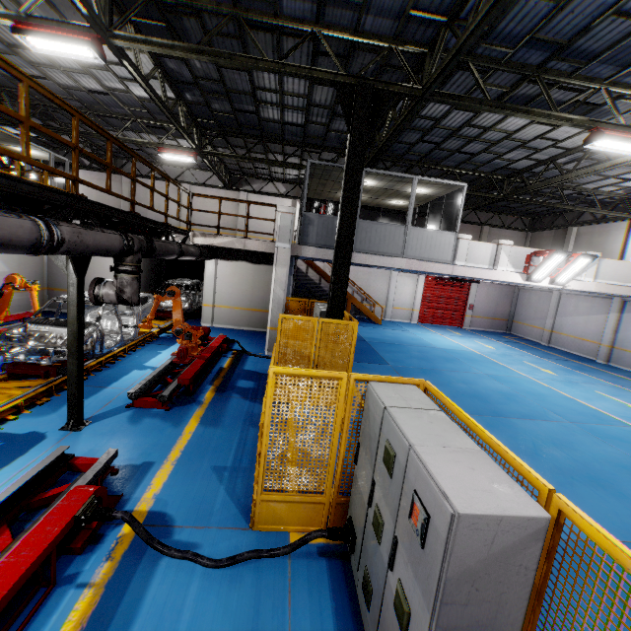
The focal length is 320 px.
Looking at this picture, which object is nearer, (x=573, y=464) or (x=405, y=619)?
(x=405, y=619)

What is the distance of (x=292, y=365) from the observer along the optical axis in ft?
26.3

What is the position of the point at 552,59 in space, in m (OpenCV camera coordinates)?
(5.77, -6.22, 7.67)

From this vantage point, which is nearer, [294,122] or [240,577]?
[240,577]

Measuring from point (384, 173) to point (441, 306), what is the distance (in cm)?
1599

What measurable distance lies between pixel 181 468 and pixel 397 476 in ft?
13.0

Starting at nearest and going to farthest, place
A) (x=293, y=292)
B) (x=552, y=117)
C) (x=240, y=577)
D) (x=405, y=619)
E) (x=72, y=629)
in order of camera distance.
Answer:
1. (x=405, y=619)
2. (x=72, y=629)
3. (x=240, y=577)
4. (x=552, y=117)
5. (x=293, y=292)

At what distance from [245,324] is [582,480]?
13.1 meters

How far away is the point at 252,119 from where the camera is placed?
1316cm

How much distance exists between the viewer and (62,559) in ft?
11.5

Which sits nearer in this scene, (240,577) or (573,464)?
(240,577)

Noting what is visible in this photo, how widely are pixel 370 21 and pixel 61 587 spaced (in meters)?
11.1

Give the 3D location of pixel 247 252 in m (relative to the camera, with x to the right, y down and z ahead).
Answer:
(-3.22, -2.98, 15.03)

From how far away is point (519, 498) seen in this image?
2.03 metres

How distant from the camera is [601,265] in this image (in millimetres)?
12930

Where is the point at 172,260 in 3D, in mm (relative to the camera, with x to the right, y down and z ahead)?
(-9222, -3518, 20281)

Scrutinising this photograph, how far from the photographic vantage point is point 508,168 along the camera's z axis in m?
15.0

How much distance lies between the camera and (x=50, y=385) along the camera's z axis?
697 cm

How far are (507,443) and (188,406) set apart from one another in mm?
7414

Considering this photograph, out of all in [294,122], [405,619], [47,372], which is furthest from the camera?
[294,122]

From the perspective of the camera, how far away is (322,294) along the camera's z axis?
24.0 m

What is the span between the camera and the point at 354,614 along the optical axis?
3.29 meters

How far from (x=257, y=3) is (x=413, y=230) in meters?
7.93
